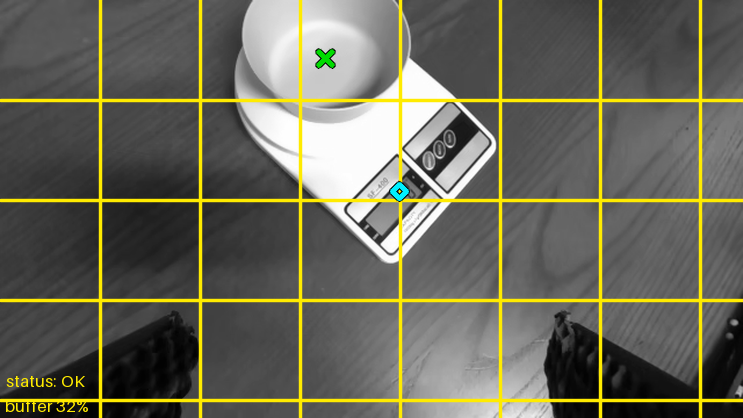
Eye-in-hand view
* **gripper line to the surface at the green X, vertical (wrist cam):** up by 47 mm
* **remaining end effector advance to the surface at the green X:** 268 mm
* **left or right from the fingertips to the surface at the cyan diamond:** right
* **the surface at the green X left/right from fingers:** left by 41 mm
